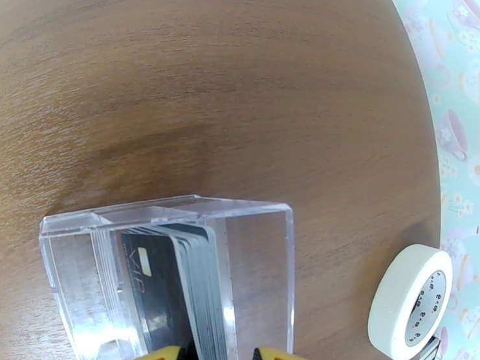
Tell me whether the white tape roll sits left of the fingers. Return a boolean. False
From the tips of the fingers, how far forward along the approach axis is the white tape roll (centimetres)? 7.3 centimeters ahead.
